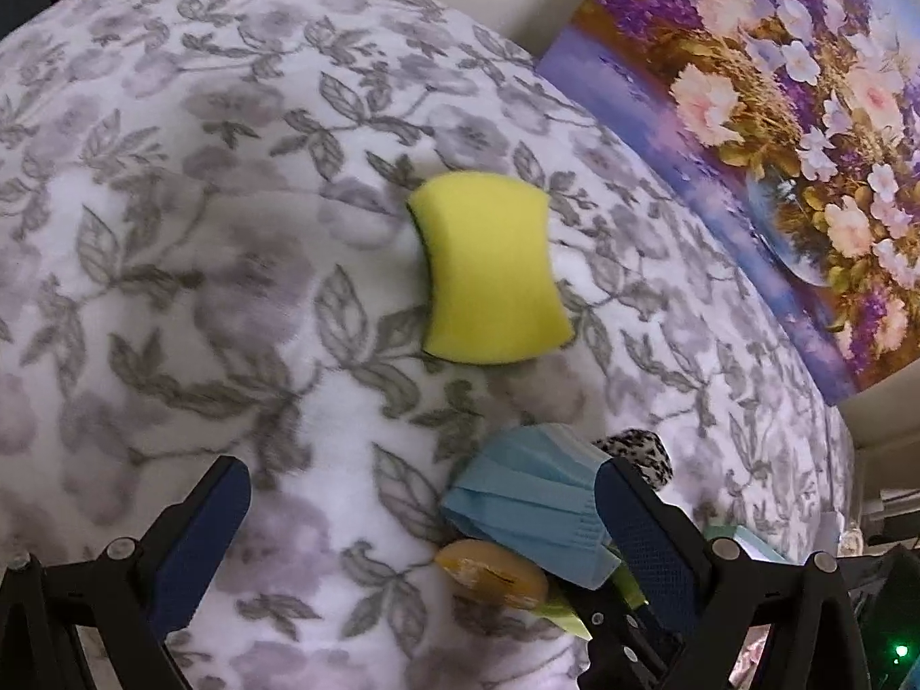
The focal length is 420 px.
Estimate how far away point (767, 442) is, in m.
0.29
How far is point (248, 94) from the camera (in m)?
0.23
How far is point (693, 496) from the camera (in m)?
0.24
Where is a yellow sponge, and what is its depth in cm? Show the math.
Location: (495, 306)
Edges: (480, 171), (500, 363)
Span in the image = √((500 - 480)² + (363 - 171)²) = 193 px
True span ≈ 9.9 cm
Depth = focal length × true span / span in the image = 420 × 9.9 / 193 = 21.5 cm
